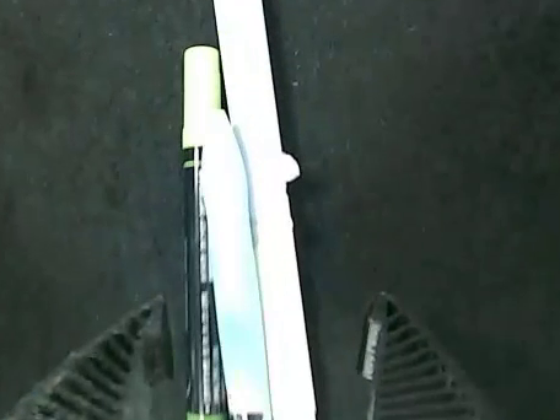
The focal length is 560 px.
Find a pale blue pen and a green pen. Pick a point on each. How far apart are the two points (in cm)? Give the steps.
Pale blue pen: pixel (227, 264), depth: about 13.9 cm
Green pen: pixel (200, 92), depth: about 14.5 cm
Gap across the image: about 4.5 cm
Depth gap = 14.5 - 13.9 = 0.6 cm
Distance = sqrt(gap across the image^2 + depth gap^2) = sqrt(4.5^2 + 0.6^2) = 4.5 cm
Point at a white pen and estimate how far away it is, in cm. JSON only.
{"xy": [256, 140], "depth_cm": 14.4}
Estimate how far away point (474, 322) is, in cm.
15.1
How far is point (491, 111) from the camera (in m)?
0.15
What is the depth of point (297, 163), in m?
0.15
